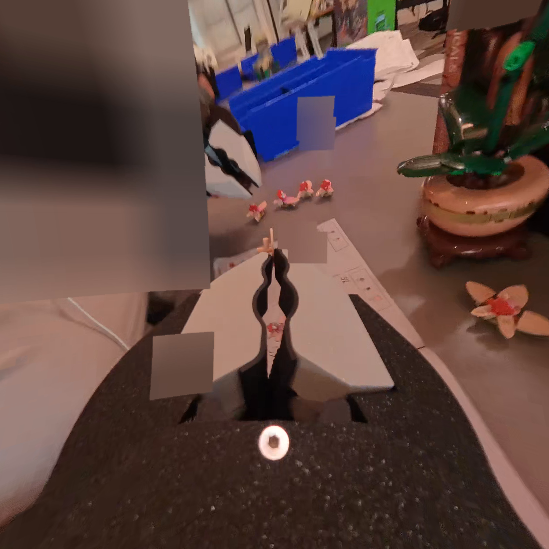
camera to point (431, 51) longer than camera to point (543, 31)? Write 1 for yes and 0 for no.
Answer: 1
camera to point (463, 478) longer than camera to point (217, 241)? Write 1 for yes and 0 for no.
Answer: 0
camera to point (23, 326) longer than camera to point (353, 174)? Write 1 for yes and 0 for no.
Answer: 0
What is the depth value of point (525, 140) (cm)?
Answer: 15.7 centimetres.
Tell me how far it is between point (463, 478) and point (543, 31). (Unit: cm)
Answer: 21.5 centimetres.
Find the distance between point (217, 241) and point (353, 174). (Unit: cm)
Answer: 24.4 centimetres.
